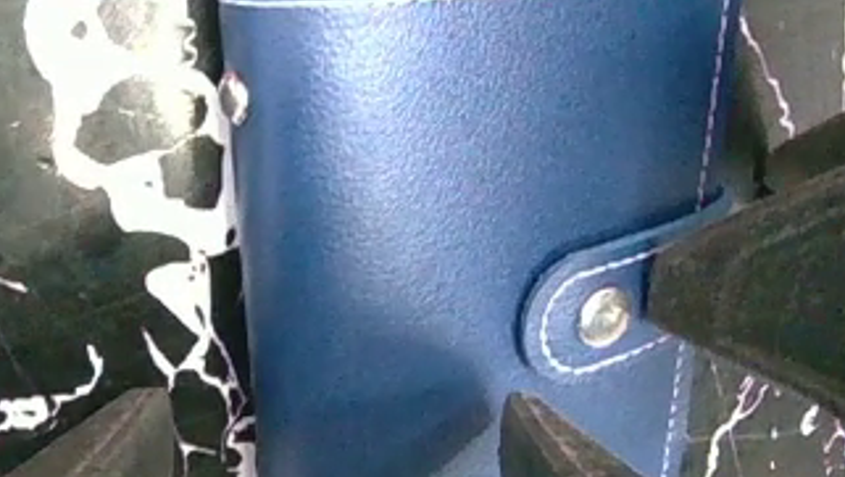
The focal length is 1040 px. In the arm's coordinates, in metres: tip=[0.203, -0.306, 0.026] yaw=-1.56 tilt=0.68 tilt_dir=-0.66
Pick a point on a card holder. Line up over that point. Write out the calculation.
Card holder: pixel (477, 122)
Where the gripper would land: (331, 416)
Offset right in the picture ≈ 0.018 m
Offset up in the picture ≈ 0.043 m
Picture right, in the arm's axes = (cos(yaw), sin(yaw)) = (cos(-1.56), sin(-1.56)) = (0.011, -1.000)
Picture up, in the arm's axes = (-sin(yaw), cos(yaw)) = (1.000, 0.011)
Move = offset right × picture right + offset up × picture up = 0.018 × (0.011, -1.000) + 0.043 × (1.000, 0.011) = (0.043, -0.018) m
Target = tip + move = (0.203, -0.306) + (0.043, -0.018) = (0.246, -0.324) m
Length of the move = √(0.043² + (-0.018)²) = 0.047 m
Lined up to begin with (within 0.02 m)? 0.047 ≥ 0.02, so no
